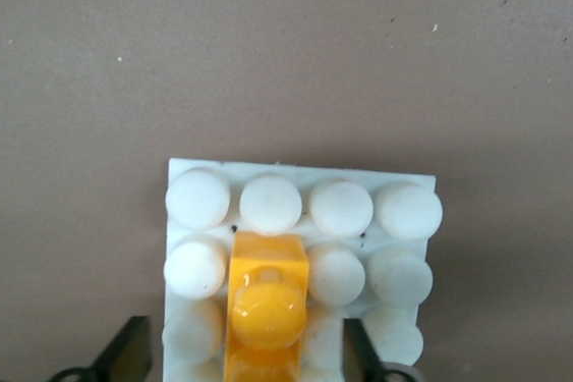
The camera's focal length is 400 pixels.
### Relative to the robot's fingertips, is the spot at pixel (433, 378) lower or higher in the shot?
Lower.

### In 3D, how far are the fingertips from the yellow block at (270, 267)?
3.2 cm.

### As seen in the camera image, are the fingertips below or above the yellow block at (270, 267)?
Below.

